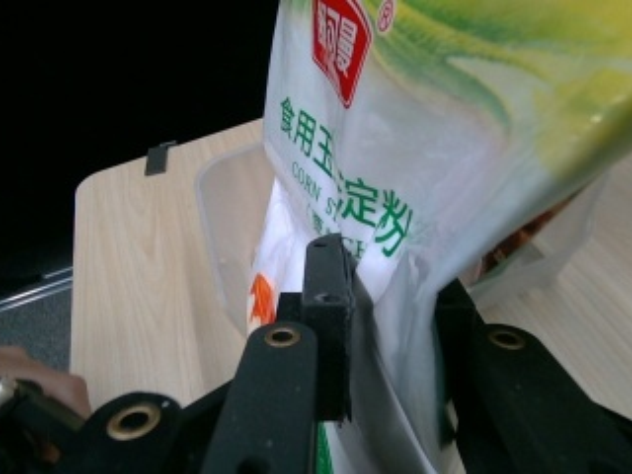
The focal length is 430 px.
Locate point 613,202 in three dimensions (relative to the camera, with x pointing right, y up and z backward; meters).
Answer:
(0.242, 0.028, -0.342)

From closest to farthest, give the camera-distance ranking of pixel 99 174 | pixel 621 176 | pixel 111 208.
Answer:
1. pixel 621 176
2. pixel 111 208
3. pixel 99 174

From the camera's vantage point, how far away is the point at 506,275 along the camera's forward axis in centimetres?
25.3

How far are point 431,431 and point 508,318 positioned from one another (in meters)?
0.25

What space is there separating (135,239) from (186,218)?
0.160ft

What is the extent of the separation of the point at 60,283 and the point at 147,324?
1087mm

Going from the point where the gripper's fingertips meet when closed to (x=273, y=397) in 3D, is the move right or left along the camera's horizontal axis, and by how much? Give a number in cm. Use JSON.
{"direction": "left", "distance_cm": 1.7}

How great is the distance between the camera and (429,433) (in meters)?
0.07

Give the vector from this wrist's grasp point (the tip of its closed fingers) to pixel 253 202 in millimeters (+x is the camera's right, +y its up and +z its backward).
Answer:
(-59, 33, -220)

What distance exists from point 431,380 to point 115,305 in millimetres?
330

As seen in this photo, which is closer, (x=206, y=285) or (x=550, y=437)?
(x=550, y=437)

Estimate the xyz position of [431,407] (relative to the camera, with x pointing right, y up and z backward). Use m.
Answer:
(0.019, -0.029, -0.071)

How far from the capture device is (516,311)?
0.29m

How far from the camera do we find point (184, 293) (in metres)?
0.34

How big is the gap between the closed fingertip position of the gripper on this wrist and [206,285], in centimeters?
25.6

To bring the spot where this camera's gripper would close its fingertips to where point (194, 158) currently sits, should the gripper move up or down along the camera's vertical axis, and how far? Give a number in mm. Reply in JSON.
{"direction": "up", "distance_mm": 89}

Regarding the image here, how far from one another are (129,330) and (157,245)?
0.08 metres

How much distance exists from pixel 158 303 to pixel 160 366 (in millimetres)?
55

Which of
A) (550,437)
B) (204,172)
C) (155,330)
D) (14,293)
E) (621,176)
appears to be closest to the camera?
(550,437)

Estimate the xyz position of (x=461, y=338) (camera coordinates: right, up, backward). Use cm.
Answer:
(2.5, -1.7, -7.3)

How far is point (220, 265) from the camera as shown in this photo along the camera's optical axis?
258 millimetres

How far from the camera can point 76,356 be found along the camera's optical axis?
1.048 feet

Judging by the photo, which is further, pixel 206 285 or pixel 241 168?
pixel 206 285

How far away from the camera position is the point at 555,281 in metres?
0.30

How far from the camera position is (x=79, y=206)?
43.0cm

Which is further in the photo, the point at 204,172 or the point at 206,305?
the point at 206,305

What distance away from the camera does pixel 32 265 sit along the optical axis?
1.25 meters
